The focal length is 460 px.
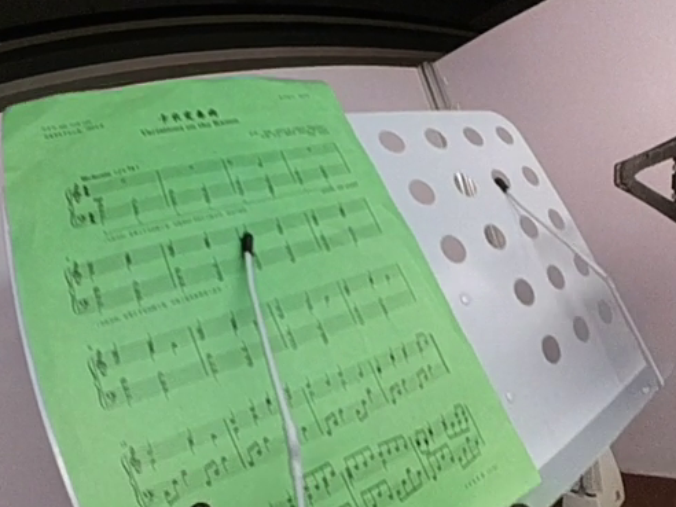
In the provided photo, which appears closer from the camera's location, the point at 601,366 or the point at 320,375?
the point at 320,375

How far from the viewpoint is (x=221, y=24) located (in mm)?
2422

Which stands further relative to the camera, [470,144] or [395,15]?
[395,15]

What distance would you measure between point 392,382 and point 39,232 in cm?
18.6

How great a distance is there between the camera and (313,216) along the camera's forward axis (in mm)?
250

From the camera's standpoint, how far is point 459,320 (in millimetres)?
260

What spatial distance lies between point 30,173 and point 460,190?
0.27 metres

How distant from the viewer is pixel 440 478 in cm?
20.4

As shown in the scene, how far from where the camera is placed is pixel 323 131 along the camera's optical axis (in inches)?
11.14

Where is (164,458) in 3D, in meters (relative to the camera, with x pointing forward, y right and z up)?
(0.167, -0.072, -0.082)

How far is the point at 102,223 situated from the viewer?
20.3 cm

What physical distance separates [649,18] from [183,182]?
0.77 meters

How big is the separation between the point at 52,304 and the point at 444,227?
0.23 m

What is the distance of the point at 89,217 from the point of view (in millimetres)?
202

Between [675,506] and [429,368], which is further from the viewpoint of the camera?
[675,506]

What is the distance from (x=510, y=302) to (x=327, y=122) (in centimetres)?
16.4

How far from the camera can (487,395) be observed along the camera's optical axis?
23.6 centimetres

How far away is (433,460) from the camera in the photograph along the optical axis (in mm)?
208

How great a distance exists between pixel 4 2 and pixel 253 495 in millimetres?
2616

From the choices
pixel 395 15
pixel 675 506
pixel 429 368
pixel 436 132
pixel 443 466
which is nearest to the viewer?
pixel 443 466

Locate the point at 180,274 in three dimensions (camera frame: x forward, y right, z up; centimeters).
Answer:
(20.8, -7.3, -0.9)

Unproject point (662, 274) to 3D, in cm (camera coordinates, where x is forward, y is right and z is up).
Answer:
(68.2, 57.5, -2.6)

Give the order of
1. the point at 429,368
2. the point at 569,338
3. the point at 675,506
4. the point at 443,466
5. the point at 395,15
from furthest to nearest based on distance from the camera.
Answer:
the point at 395,15 > the point at 675,506 > the point at 569,338 > the point at 429,368 > the point at 443,466
